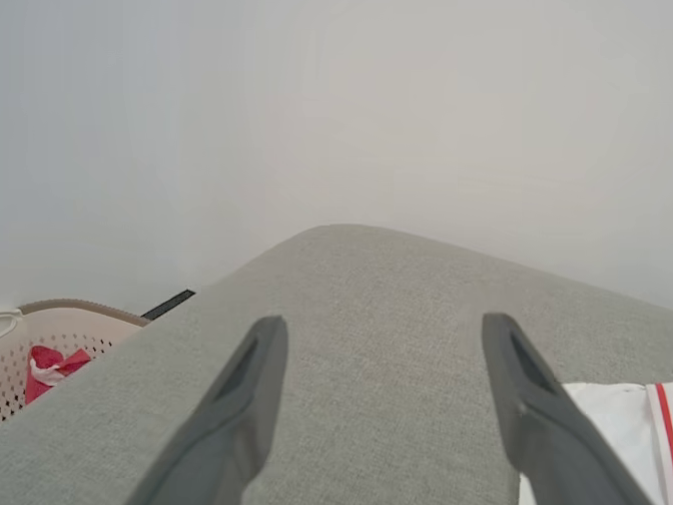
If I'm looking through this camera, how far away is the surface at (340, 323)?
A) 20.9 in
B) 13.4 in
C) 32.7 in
B
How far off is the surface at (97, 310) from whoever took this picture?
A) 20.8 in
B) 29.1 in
B
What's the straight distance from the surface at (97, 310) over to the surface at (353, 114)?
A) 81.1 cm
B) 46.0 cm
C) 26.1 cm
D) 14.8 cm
B
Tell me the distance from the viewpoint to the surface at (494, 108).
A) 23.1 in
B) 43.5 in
A
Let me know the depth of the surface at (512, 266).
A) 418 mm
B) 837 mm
A
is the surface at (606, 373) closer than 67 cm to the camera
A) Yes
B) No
A
